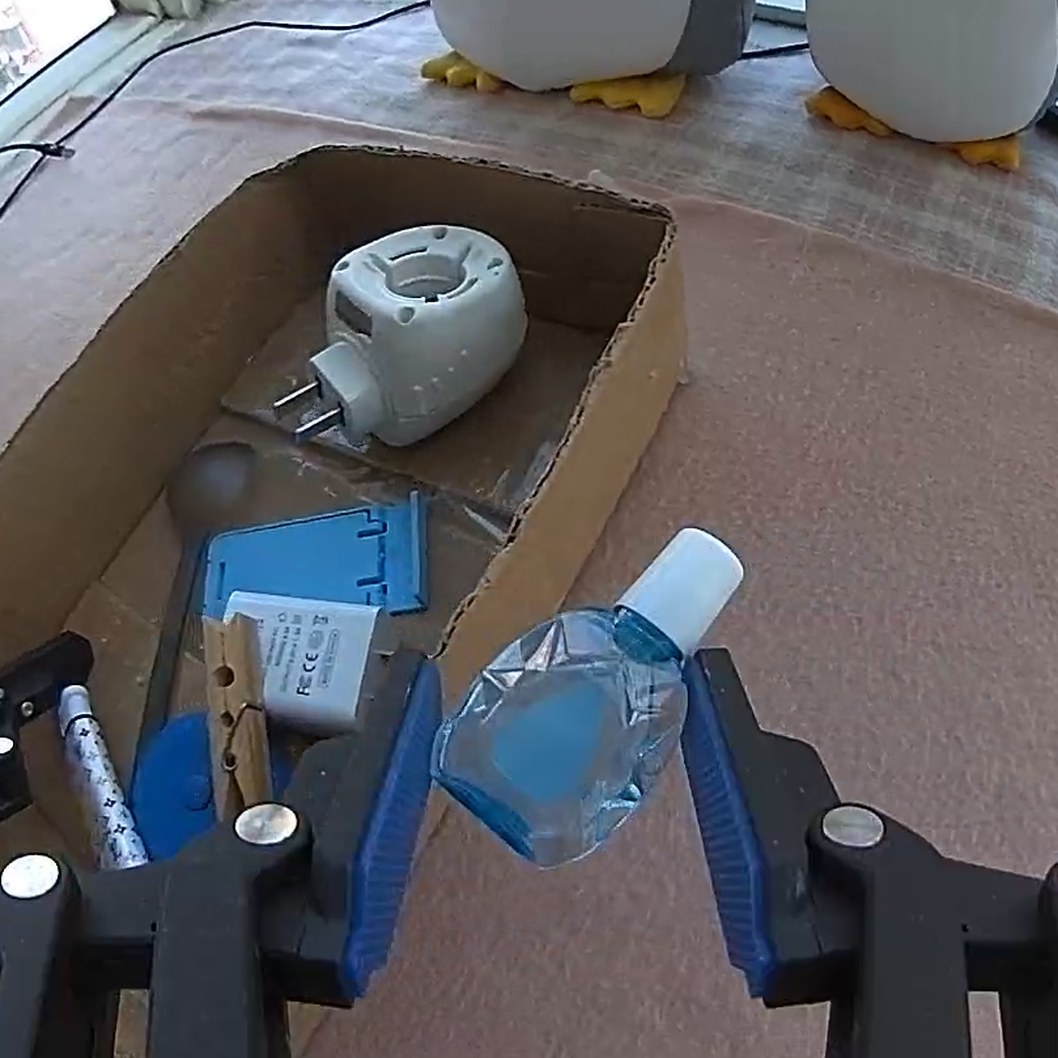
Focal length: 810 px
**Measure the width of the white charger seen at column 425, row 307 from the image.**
The physical width of the white charger seen at column 425, row 307 comes out to 5.6 cm.

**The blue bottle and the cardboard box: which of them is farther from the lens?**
Comparing the blue bottle with the cardboard box, the object at greater depth is the cardboard box.

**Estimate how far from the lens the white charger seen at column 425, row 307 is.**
Along the camera's viewing axis, the white charger seen at column 425, row 307 is 22.1 cm out.

